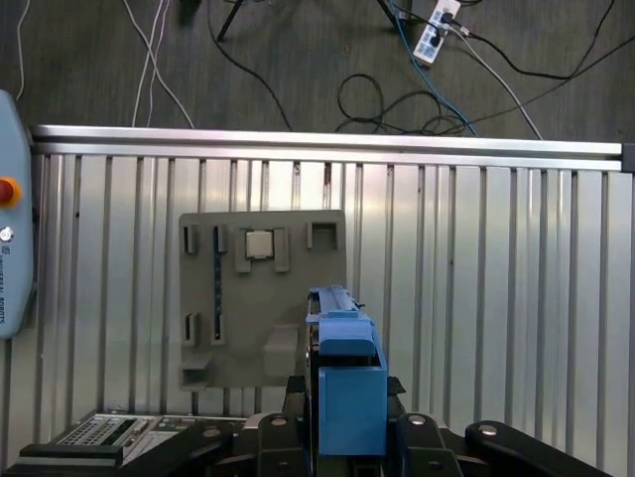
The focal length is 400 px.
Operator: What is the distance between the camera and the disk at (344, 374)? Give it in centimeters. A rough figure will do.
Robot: 12 cm
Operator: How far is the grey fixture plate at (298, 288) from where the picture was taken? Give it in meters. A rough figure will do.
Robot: 0.49 m
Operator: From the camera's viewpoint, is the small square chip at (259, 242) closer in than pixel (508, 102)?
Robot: yes
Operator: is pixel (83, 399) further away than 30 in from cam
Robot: no
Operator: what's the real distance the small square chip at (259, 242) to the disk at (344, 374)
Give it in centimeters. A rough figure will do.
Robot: 37 cm
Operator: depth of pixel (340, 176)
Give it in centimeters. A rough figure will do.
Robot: 50 cm
